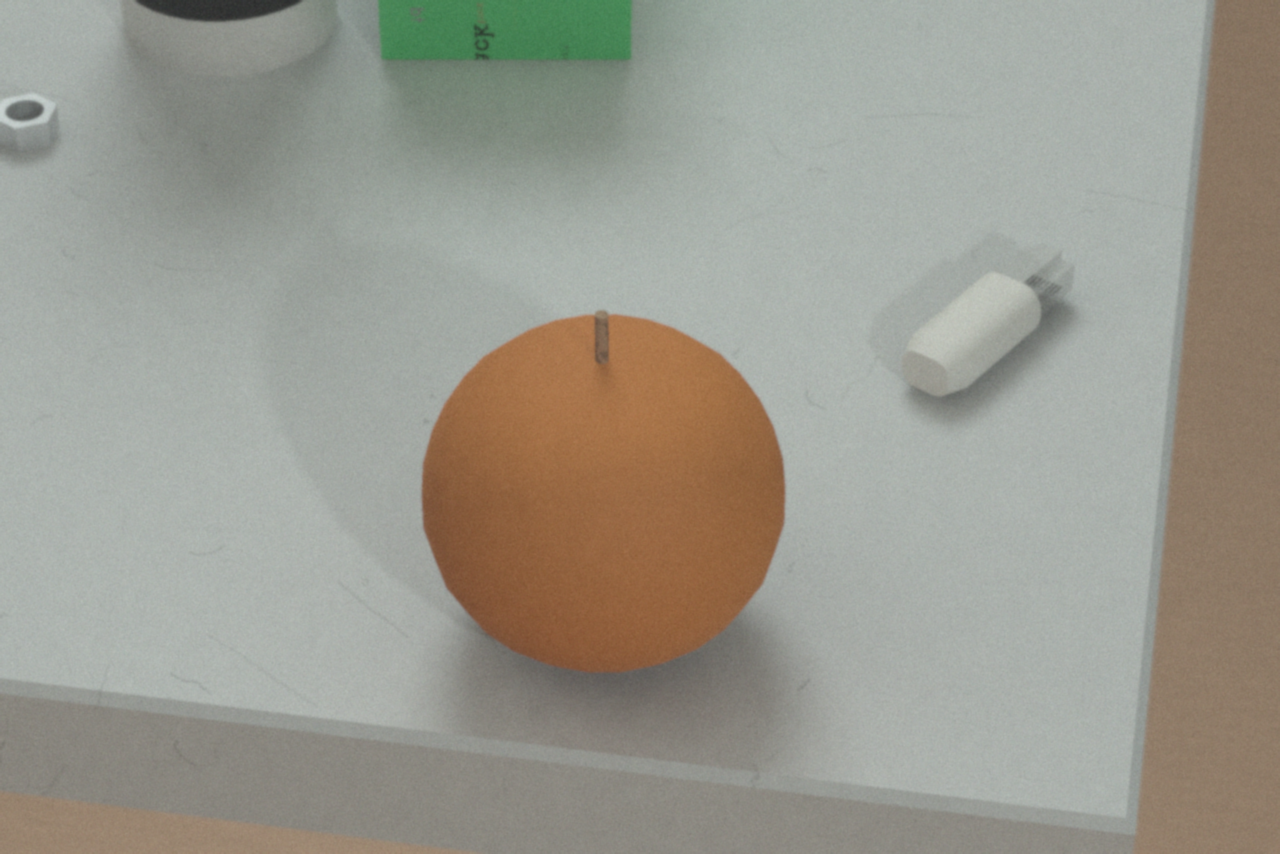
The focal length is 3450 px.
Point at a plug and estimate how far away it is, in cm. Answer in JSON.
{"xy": [986, 321], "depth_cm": 71.1}
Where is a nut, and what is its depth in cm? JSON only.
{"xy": [28, 122], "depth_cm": 77.8}
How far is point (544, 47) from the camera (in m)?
0.808
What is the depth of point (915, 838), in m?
0.625
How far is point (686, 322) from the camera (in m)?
0.730
